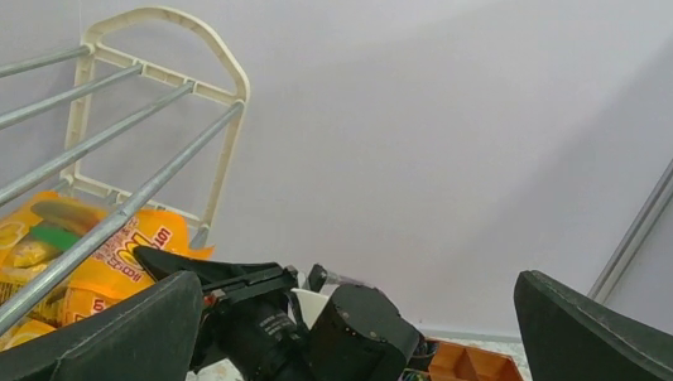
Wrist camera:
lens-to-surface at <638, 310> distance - 99.1 cm
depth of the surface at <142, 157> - 70.3 cm
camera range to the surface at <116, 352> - 9.9 cm
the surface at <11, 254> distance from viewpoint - 40.1 cm
